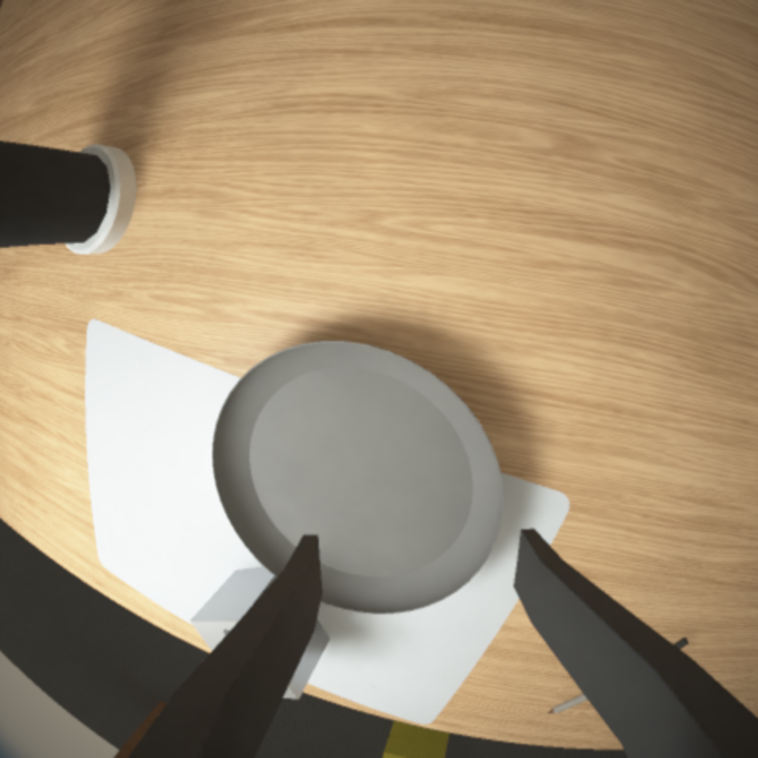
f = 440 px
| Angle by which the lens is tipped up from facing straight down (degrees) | 21 |
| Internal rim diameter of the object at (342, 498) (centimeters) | 19.2 |
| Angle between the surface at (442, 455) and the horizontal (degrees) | 0 |
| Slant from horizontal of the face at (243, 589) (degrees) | 90 |
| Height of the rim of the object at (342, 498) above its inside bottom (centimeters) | 2.1 |
